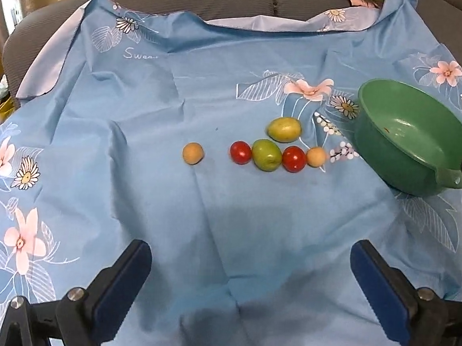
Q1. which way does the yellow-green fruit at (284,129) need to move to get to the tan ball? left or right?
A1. left

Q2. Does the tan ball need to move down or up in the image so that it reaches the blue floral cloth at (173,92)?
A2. up

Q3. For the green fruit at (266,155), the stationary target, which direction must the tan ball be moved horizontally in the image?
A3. right

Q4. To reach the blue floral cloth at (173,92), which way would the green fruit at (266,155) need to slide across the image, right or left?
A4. left

